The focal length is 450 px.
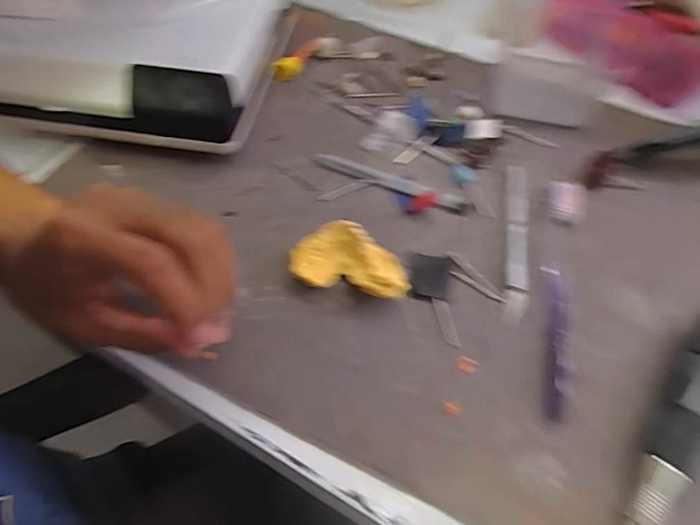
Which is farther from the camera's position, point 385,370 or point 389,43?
point 389,43

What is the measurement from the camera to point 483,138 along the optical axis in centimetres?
36.2

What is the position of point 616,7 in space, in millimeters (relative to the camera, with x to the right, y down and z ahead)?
(254, -243, 426)

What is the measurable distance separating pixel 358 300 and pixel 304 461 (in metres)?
0.104

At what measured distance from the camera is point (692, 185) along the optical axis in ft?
1.209

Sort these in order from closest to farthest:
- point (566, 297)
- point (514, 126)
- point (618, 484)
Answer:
point (618, 484), point (566, 297), point (514, 126)

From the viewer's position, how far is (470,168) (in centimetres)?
36.3

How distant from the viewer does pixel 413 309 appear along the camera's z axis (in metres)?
0.295

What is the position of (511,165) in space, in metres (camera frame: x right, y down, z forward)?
(0.133, -0.080, 0.367)

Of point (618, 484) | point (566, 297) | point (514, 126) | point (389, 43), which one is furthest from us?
point (389, 43)

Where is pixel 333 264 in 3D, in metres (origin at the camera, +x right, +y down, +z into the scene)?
(-0.011, 0.002, 0.299)

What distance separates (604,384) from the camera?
0.275 meters

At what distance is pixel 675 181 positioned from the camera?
0.368 metres

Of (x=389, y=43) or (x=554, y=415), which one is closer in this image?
(x=554, y=415)

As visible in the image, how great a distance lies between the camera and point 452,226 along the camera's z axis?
335 mm

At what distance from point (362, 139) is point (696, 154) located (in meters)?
0.286

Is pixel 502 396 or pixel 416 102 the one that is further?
pixel 416 102

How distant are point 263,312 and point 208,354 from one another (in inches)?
1.67

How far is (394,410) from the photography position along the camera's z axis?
26.3 centimetres

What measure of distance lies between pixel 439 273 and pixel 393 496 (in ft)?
0.473

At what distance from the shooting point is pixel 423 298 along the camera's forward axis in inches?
11.75

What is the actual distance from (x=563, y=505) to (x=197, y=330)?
0.212 m

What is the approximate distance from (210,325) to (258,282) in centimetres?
10.3
